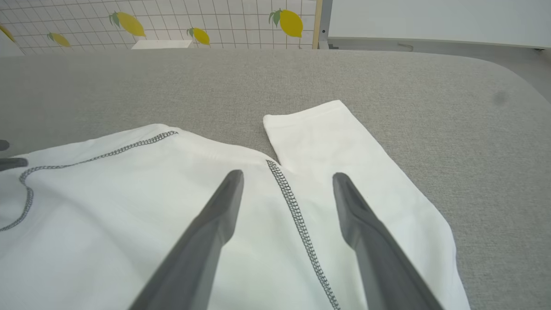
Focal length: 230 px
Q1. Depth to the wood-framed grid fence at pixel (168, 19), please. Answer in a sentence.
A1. That's 78.6 centimeters.

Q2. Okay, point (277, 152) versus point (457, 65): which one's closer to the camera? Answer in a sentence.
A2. Point (277, 152) is closest.

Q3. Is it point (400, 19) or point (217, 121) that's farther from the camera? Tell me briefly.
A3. Point (400, 19).

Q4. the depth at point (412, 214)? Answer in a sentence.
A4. I'd say 18.3 centimeters.

